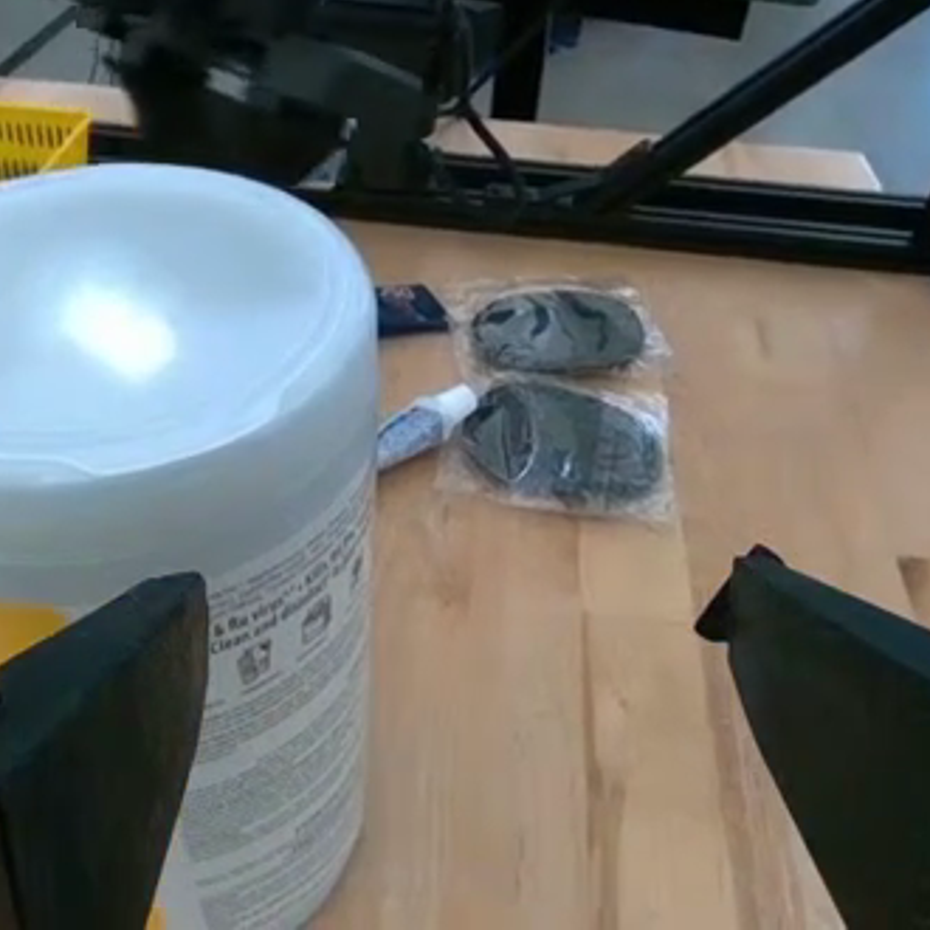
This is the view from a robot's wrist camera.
To line up with the cylinder at (102, 452), the gripper must shift left.
The forward offset of the cylinder at (102, 452) from the gripper's fingertips along the approach axis is 3.5 centimetres.
